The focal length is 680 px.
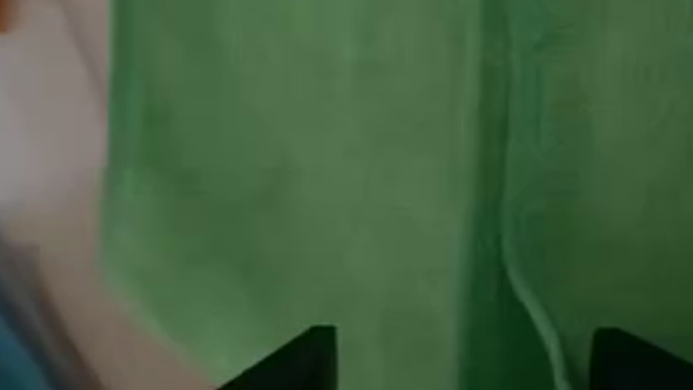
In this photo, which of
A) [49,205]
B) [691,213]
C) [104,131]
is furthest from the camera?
[49,205]

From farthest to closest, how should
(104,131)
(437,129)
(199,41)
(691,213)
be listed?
(104,131) > (199,41) > (437,129) > (691,213)

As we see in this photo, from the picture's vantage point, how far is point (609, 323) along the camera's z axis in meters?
0.120

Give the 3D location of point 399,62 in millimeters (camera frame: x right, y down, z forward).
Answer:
(11, -26, 137)

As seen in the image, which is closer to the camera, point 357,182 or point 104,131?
point 357,182

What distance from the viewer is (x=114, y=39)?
0.581 ft

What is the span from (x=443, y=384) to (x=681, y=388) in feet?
0.289

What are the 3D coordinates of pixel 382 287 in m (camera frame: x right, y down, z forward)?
(0.009, 0.022, 0.160)

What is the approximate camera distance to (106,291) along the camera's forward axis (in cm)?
24.1

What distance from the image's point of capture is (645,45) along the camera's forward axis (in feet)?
0.352

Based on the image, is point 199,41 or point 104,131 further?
point 104,131

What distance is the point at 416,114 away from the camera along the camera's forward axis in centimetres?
13.9

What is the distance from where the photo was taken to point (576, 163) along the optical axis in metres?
0.118

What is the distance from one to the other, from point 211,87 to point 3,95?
106 mm

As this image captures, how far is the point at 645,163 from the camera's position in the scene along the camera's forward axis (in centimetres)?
11.2

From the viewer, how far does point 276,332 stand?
180mm

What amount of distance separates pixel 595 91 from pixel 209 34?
0.296 ft

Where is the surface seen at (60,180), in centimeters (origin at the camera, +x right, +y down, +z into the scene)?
(-9.3, -0.4, 23.4)

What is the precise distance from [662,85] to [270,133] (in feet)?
0.290

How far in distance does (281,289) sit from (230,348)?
0.024 metres

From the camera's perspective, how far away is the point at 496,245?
12.8 centimetres

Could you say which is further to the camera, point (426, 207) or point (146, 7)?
point (146, 7)

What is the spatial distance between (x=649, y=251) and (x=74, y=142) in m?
0.176
